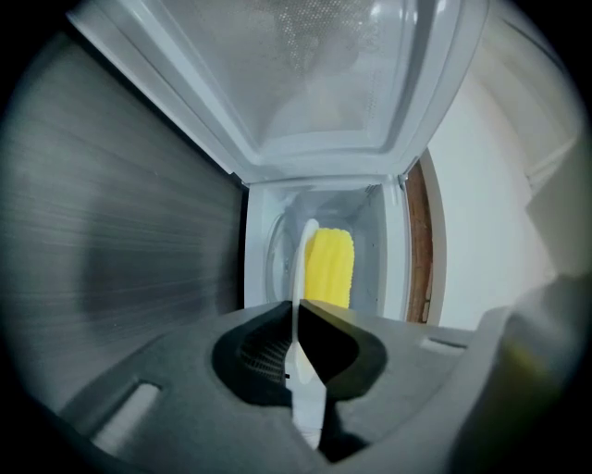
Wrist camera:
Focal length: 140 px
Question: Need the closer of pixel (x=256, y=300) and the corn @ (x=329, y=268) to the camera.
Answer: the corn @ (x=329, y=268)

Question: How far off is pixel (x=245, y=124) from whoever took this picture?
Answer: roughly 4.3 inches

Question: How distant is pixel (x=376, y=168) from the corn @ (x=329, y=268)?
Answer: roughly 5.4 inches

